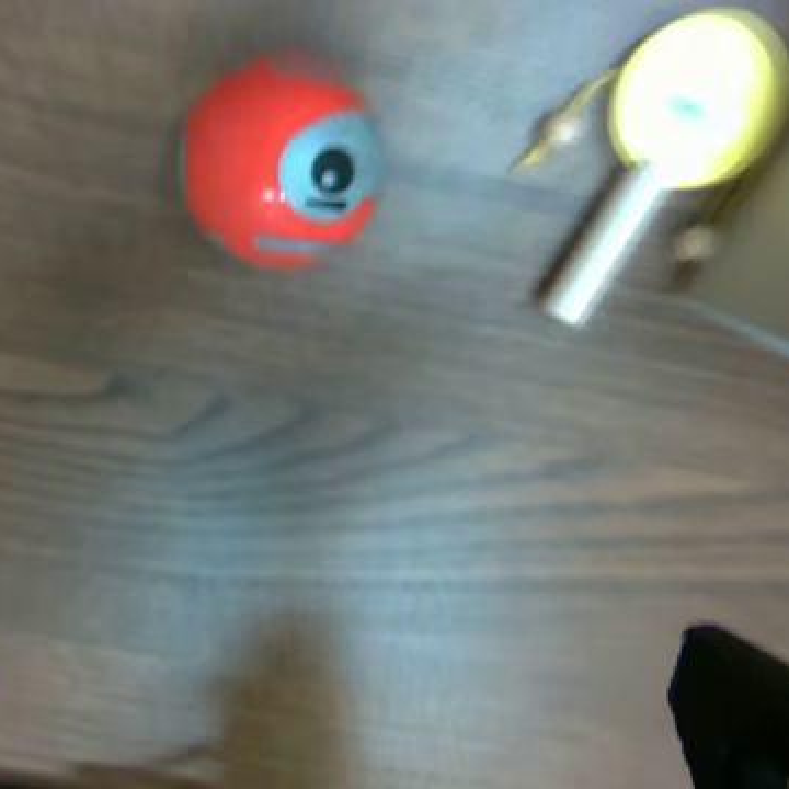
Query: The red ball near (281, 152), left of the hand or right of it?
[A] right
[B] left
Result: B
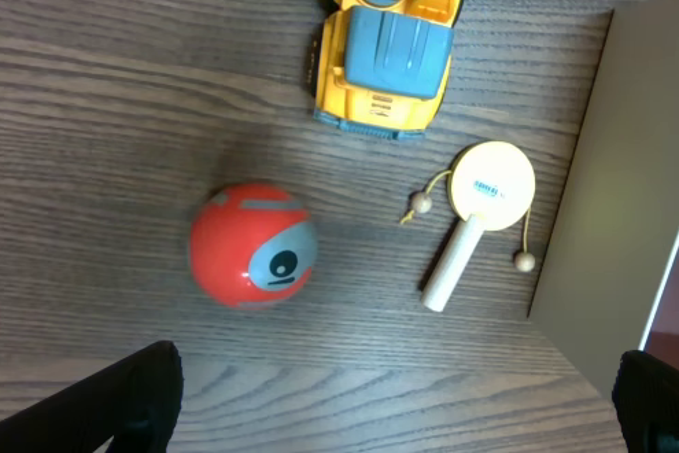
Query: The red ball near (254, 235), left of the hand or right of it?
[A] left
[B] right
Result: A
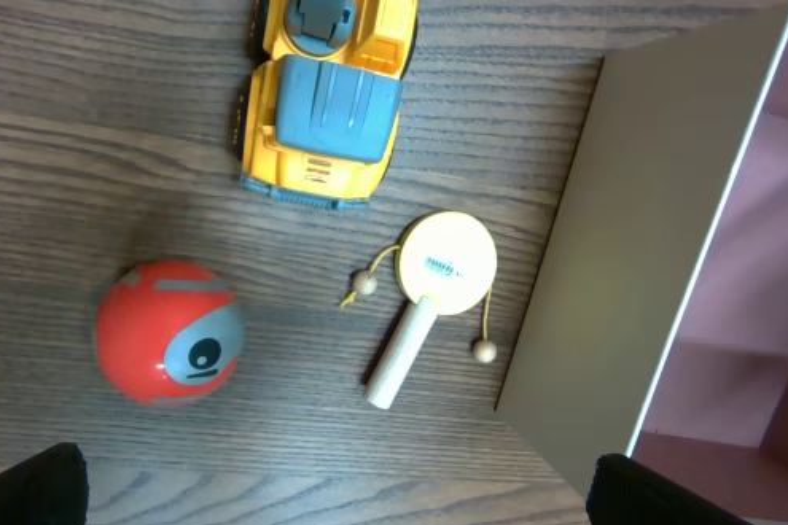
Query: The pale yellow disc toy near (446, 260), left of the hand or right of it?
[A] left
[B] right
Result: B
